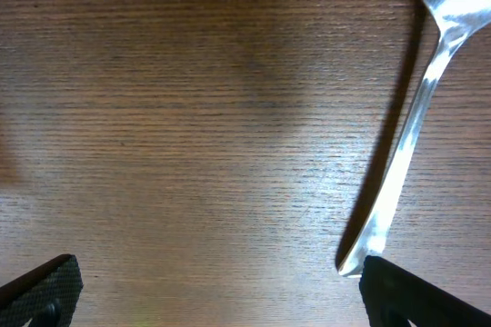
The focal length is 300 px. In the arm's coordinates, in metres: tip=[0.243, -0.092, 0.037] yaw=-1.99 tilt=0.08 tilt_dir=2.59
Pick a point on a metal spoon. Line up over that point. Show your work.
Metal spoon: pixel (461, 16)
Going straight down, the gripper lands at: (218, 185)
Offset right in the picture ≈ 0.080 m
Offset up in the picture ≈ 0.072 m
Picture right, in the arm's axes = (cos(yaw), sin(yaw)) = (cos(-1.99), sin(-1.99)) = (-0.407, -0.913)
Picture up, in the arm's axes = (-sin(yaw), cos(yaw)) = (0.913, -0.407)
Move = offset right × picture right + offset up × picture up = 0.080 × (-0.407, -0.913) + 0.072 × (0.913, -0.407) = (0.033, -0.102) m
New position = tip + move = (0.243, -0.092) + (0.033, -0.102) = (0.276, -0.194) m
Length of the move = √(0.033² + (-0.102)²) = 0.107 m
Lined up before the move (within 0.02 m)? 0.107 ≥ 0.02, so no
